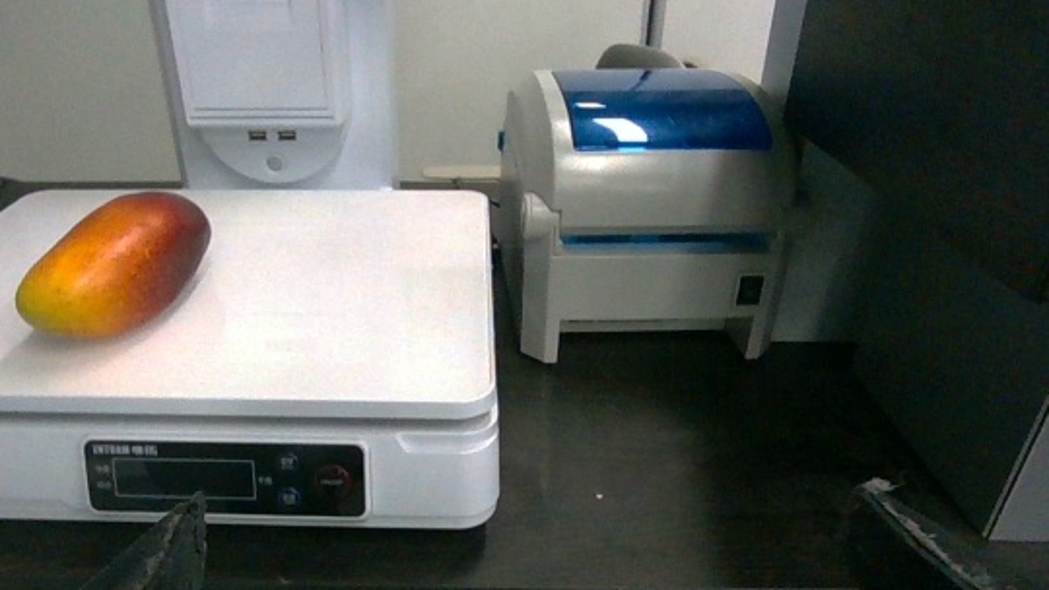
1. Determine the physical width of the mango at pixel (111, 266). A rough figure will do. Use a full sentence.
The real-world width of the mango at pixel (111, 266) is close to 6 cm.
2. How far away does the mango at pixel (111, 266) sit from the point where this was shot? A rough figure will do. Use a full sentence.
The mango at pixel (111, 266) sits 38 cm from the camera.
